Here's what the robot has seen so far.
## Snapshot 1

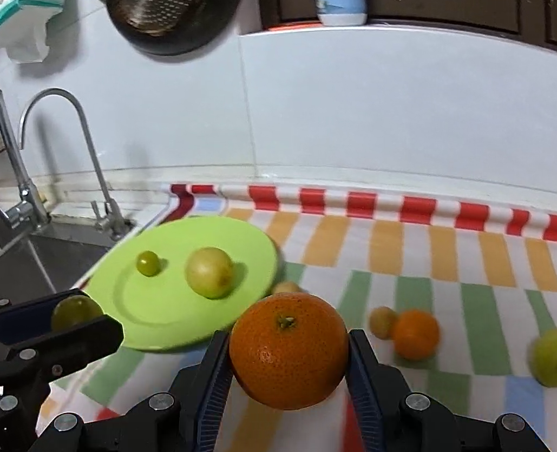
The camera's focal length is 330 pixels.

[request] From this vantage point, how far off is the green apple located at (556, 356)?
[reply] Around 17.3 centimeters
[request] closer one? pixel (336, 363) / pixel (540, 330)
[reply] Pixel (336, 363)
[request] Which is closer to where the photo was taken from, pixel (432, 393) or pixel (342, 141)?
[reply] Pixel (432, 393)
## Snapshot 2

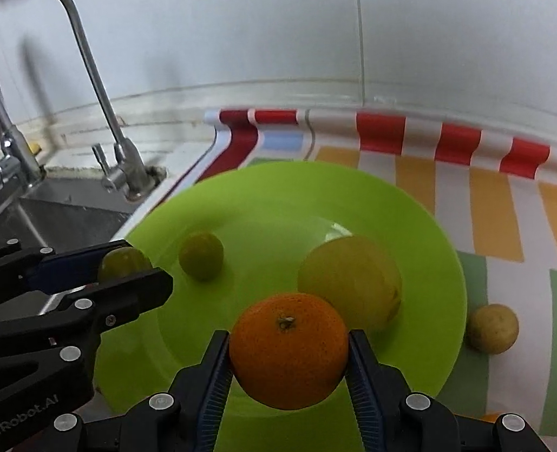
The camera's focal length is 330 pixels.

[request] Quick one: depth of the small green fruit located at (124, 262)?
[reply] Around 14.5 centimeters
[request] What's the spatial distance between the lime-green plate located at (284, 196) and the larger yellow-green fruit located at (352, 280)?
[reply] Around 11.9 centimeters
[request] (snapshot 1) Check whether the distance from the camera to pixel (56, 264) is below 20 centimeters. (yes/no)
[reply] No
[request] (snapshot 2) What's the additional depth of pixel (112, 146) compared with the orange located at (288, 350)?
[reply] Around 31.9 centimeters
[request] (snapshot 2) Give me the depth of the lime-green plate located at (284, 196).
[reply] Around 24.7 centimeters
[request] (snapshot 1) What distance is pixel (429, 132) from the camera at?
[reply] Around 37.2 centimeters
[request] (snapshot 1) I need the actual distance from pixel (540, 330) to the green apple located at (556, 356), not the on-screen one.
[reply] Around 7.5 centimeters
